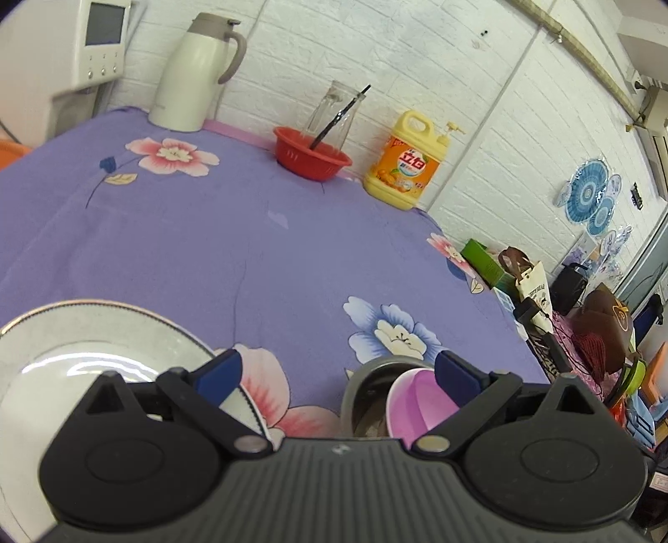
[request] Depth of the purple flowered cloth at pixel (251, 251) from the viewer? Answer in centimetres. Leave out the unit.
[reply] 33
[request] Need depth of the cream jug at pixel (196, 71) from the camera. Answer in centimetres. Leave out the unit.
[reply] 46
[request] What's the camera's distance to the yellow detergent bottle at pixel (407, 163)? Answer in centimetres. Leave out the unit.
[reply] 70
